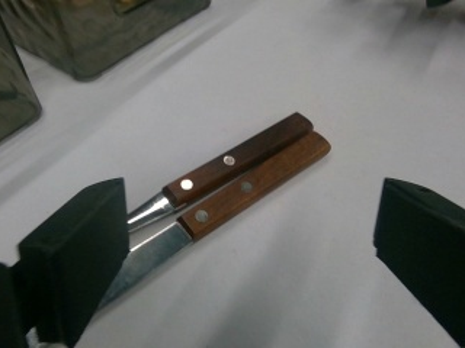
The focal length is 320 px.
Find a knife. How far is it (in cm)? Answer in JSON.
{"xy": [205, 179], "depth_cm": 15.8}
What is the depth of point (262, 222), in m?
0.158
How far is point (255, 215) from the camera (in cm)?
16.0
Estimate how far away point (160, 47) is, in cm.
23.6
